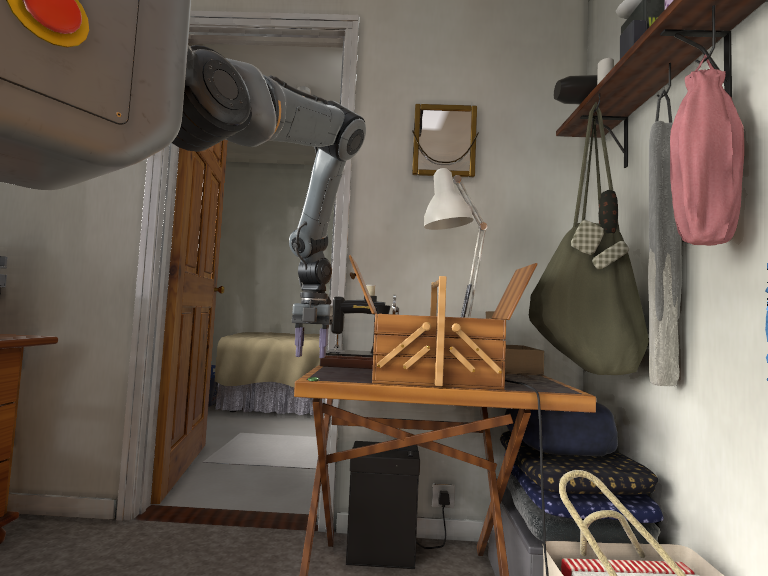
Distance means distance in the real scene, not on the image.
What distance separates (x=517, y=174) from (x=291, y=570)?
1.619m

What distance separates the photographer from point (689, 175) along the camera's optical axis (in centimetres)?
79.3

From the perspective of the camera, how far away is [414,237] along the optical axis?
153.3cm

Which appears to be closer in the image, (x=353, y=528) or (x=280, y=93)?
(x=280, y=93)

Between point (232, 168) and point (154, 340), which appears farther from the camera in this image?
point (232, 168)

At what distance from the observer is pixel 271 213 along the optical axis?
3954 mm

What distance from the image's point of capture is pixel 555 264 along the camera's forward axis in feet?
3.629

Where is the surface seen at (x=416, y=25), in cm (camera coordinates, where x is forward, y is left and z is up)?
(158.9, -13.4, 108.0)

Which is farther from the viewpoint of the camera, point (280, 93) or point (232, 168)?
point (232, 168)

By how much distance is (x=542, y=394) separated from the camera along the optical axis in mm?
937

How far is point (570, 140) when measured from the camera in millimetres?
1543

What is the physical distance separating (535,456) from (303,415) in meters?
2.280

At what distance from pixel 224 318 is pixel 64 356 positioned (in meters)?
2.386

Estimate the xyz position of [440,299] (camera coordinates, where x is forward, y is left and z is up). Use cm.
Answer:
(95.5, -14.0, -2.8)

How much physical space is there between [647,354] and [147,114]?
1290 millimetres

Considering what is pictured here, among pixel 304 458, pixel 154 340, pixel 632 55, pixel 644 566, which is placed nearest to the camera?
pixel 644 566

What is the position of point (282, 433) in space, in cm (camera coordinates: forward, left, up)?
(258.3, 67.9, -97.3)

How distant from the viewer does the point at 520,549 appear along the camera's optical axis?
1039 millimetres

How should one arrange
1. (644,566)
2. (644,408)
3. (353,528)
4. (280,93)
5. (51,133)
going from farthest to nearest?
1. (353,528)
2. (644,408)
3. (644,566)
4. (280,93)
5. (51,133)

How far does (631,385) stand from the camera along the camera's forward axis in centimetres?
118.5

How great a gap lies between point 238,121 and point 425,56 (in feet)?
4.441

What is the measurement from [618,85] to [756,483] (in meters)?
1.024

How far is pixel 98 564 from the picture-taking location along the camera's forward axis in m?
1.226
